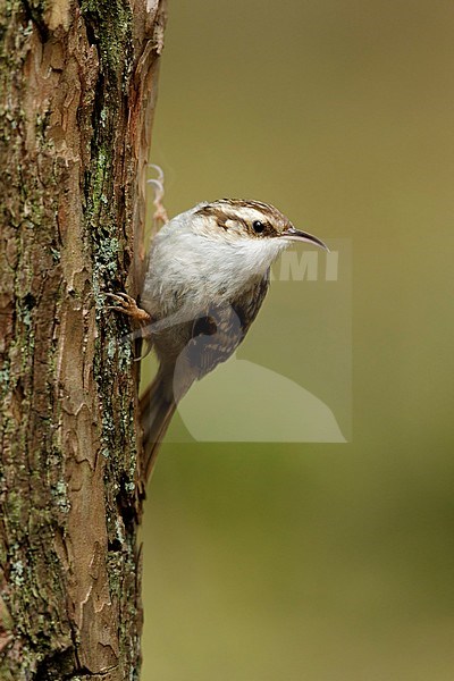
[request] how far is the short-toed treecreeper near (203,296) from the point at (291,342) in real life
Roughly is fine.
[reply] around 4 centimetres
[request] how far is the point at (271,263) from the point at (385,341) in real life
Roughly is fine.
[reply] around 9 centimetres
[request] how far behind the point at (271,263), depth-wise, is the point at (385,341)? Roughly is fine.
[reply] around 7 centimetres
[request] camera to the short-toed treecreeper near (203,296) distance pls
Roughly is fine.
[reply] around 43 centimetres
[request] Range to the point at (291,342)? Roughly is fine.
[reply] around 43 centimetres
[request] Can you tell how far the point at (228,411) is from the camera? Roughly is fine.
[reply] around 43 centimetres
